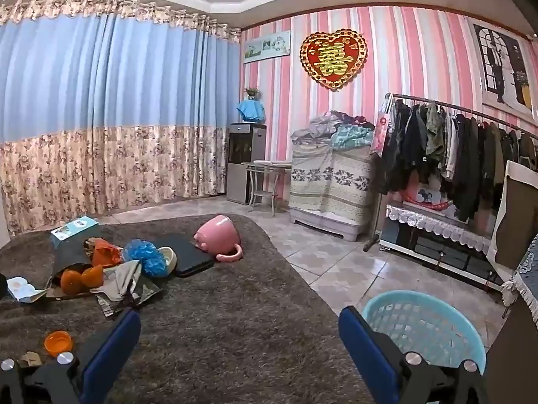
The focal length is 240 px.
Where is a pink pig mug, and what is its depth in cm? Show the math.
Pixel: (217, 237)
Edges: (205, 251), (237, 231)
Apparent span = √((237 − 205)² + (251 − 231)²) = 38 px
Physical span ≈ 7.4 cm
Distance = focal length × physical span / apparent span = 240 × 7.4 / 38 = 46.7 cm
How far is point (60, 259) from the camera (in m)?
0.34
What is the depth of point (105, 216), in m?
2.27
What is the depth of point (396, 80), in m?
1.56
